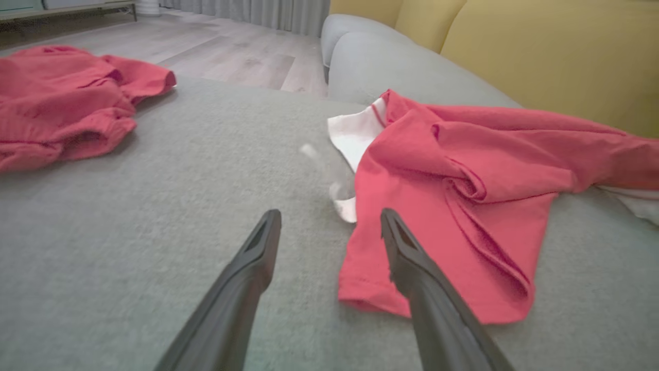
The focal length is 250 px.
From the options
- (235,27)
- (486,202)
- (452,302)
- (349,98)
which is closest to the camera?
(452,302)

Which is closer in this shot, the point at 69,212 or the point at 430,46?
the point at 69,212

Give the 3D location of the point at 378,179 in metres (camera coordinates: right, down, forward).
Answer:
(0.037, -0.014, 0.193)

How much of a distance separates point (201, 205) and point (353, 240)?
0.100 m

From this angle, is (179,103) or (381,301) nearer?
(381,301)

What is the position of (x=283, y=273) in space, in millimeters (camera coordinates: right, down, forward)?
(-26, 42, 139)

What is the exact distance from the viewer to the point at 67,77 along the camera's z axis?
0.625 ft

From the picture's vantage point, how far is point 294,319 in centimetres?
12.4

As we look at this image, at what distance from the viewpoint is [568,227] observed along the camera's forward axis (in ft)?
0.692

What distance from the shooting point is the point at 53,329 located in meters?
0.102

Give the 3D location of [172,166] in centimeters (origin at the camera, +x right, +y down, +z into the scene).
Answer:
(-11.7, -2.2, 18.4)

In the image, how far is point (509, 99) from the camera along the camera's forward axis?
0.759m

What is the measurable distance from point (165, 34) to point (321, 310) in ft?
8.436

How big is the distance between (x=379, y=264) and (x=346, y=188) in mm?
72

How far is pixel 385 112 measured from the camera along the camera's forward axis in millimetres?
251

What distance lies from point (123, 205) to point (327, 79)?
68.89 inches

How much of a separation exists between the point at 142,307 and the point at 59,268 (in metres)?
0.051

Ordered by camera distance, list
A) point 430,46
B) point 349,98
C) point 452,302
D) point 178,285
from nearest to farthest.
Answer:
point 452,302, point 178,285, point 349,98, point 430,46

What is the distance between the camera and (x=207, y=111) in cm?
26.1

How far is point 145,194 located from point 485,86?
3.048ft

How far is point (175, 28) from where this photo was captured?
2135mm

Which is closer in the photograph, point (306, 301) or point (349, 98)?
point (306, 301)

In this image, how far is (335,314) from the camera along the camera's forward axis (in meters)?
0.129
